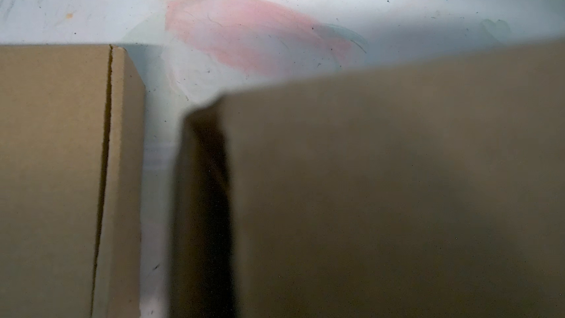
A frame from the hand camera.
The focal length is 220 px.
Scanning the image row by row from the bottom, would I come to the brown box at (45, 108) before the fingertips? no
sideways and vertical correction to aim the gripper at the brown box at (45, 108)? left 0.105 m, up 0.053 m
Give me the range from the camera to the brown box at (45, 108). 0.112 m
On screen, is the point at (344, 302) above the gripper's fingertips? no
